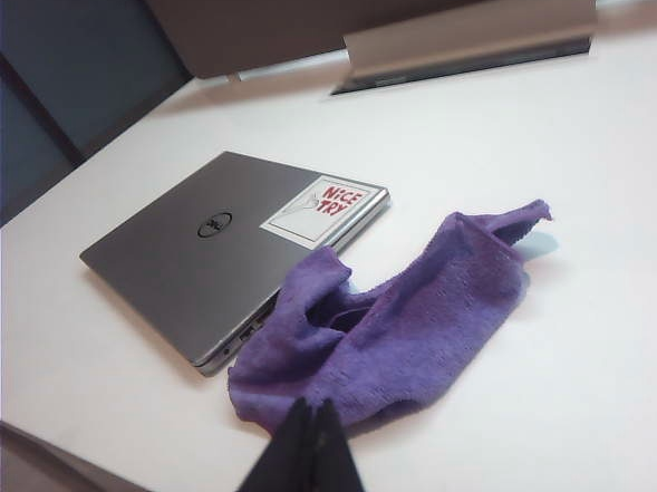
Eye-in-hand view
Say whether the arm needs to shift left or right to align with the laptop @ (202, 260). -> left
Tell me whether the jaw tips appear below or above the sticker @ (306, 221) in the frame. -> below
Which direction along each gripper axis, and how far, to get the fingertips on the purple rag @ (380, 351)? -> right by 17 mm; down by 159 mm; forward by 173 mm
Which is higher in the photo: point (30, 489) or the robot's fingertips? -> the robot's fingertips
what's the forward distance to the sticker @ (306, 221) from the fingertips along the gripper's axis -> roughly 348 mm
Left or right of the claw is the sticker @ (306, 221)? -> left
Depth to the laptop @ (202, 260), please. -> roughly 496 mm
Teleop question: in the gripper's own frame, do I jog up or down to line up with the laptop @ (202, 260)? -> down
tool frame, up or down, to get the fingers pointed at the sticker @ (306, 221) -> down
